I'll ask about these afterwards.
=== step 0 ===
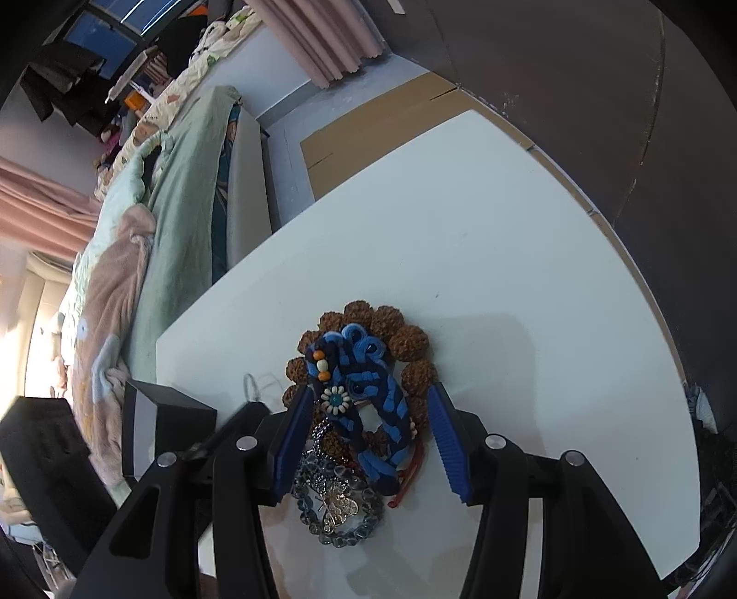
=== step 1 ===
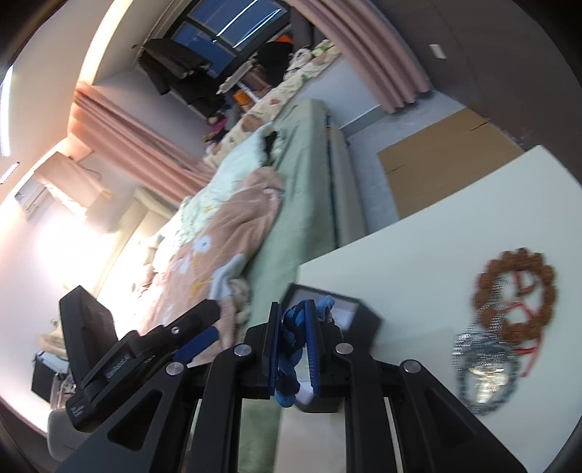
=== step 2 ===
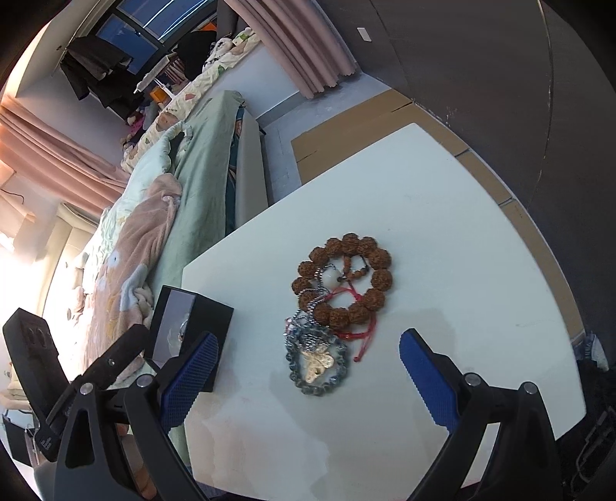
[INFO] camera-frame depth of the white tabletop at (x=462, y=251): 0.170 m
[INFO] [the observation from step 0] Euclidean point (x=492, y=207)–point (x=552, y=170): 0.666 m
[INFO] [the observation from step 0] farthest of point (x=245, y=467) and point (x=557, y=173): Point (x=557, y=173)
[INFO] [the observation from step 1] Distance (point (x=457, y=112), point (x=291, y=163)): 1.083 m
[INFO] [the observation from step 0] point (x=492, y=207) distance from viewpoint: 0.152 m
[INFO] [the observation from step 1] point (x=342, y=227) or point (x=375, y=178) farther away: Point (x=375, y=178)
